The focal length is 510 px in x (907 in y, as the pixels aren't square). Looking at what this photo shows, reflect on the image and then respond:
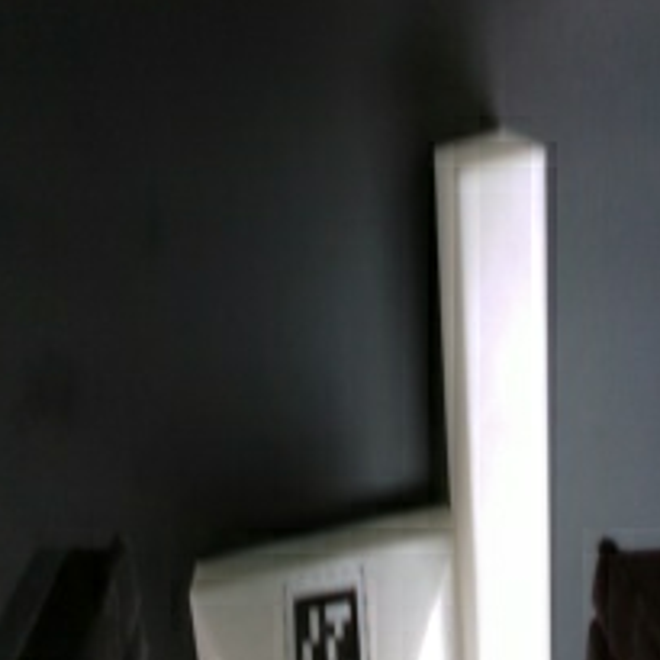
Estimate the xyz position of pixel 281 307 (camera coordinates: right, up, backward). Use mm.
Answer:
(-15, 4, -159)

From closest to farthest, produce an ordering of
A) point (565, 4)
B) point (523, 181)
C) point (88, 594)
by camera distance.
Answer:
point (88, 594), point (523, 181), point (565, 4)

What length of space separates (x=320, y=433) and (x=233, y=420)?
2.8 cm

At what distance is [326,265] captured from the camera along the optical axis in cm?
15.6

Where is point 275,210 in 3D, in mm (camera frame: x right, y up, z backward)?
(-17, 20, -153)

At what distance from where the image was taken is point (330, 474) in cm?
16.8

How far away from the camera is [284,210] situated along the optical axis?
0.15m

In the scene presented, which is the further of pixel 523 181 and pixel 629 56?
pixel 629 56

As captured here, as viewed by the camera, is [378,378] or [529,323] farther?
[378,378]

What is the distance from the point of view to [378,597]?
15.8 cm

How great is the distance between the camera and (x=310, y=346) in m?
0.16

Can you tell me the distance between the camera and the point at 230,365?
161 mm

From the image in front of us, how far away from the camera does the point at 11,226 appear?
0.503 feet

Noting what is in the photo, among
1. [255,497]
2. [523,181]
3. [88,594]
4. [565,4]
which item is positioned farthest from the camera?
[255,497]

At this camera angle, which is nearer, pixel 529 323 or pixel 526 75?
pixel 529 323

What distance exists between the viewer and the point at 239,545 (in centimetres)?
17.2

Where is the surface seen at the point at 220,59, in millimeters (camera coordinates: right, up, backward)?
(-31, 44, -146)

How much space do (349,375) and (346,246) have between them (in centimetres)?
2.4

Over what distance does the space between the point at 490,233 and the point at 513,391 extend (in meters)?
0.03

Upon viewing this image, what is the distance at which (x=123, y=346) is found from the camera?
16.0 centimetres

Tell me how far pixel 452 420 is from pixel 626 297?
5.9 cm

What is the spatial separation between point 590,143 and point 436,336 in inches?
2.18
